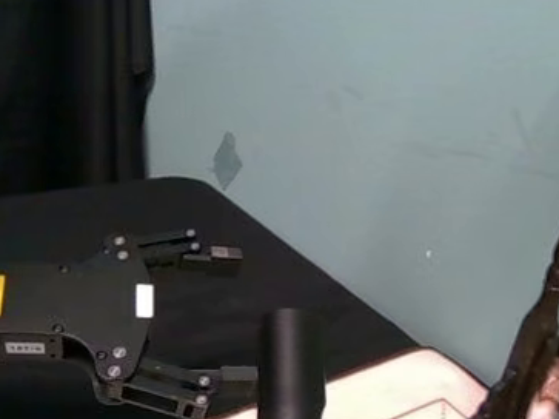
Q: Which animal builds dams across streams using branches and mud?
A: Beavers build dams out of branches and mud.
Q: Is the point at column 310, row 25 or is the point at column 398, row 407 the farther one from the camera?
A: I think the point at column 310, row 25.
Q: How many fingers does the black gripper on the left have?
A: The gripper has two fingers.
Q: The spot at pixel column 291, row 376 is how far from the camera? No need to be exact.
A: Close to 16 cm.
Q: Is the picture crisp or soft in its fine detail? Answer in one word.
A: Soft
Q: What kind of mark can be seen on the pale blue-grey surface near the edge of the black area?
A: There is a darker grey, roughly diamond-shaped patch on it.
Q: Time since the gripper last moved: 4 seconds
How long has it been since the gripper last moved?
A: 4 seconds
